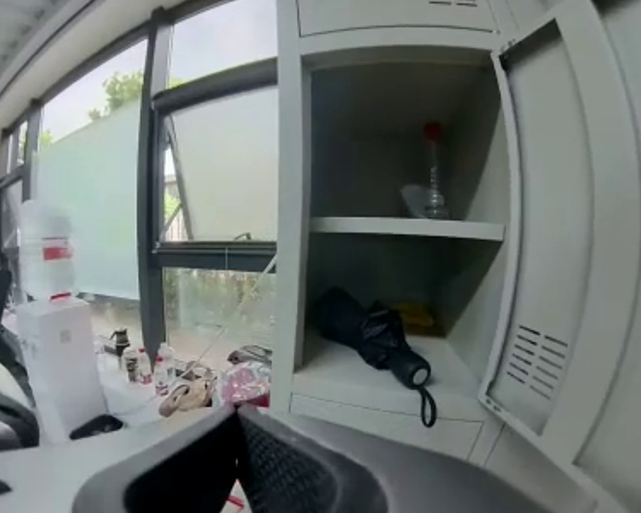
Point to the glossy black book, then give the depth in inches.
No glossy black book in this image
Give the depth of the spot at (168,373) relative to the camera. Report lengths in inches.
38.1 inches
